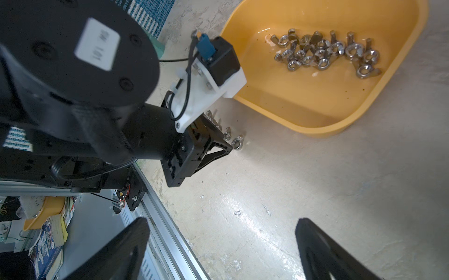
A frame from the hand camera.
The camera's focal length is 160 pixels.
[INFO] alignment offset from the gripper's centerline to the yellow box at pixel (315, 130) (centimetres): right by 9.5 and up by 2.2
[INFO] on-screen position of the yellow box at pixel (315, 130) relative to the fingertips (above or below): above
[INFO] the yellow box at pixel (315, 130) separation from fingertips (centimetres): 13.0
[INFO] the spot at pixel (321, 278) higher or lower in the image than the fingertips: lower
